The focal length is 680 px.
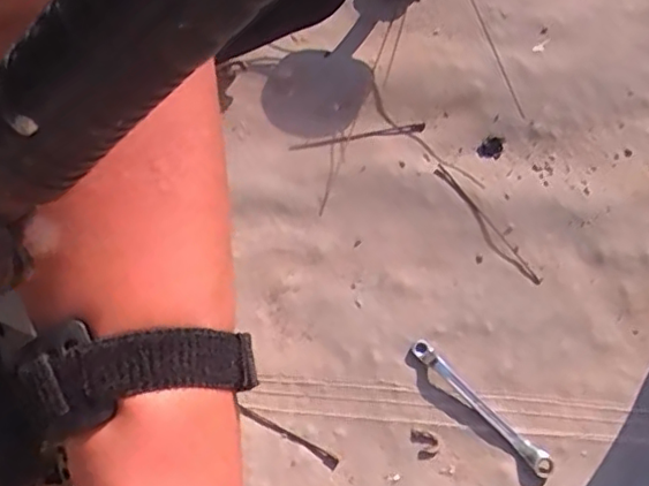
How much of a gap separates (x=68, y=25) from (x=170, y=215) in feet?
0.373

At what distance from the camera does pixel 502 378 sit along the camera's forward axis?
1.756 ft

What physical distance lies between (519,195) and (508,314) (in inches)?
4.31

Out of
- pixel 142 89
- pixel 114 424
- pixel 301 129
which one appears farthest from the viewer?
pixel 301 129

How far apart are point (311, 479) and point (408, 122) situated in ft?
1.053

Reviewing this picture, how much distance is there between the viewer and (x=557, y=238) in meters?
0.568

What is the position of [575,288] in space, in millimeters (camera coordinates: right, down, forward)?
(205, 37, 551)

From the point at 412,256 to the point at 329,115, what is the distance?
15.4cm

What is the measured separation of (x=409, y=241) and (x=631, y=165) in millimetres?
208

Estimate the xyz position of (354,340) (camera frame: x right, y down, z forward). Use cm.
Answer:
(2.5, 8.0, 55.8)

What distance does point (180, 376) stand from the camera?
23.2cm

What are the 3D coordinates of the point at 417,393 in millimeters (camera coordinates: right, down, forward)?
(74, 119, 537)

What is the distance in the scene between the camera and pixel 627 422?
0.513 m

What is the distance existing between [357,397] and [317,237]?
0.466 feet

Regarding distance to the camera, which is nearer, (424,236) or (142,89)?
(142,89)

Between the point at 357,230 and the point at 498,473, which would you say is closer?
the point at 498,473

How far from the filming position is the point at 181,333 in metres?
0.235

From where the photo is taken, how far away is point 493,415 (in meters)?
0.524

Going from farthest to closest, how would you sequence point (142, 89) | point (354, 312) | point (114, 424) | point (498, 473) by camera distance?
point (354, 312)
point (498, 473)
point (114, 424)
point (142, 89)

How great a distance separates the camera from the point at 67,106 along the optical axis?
13.6cm

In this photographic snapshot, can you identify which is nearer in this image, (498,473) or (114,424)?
(114,424)

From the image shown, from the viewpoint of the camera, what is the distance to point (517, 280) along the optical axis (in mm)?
562

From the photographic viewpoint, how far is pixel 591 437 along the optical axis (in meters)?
0.514
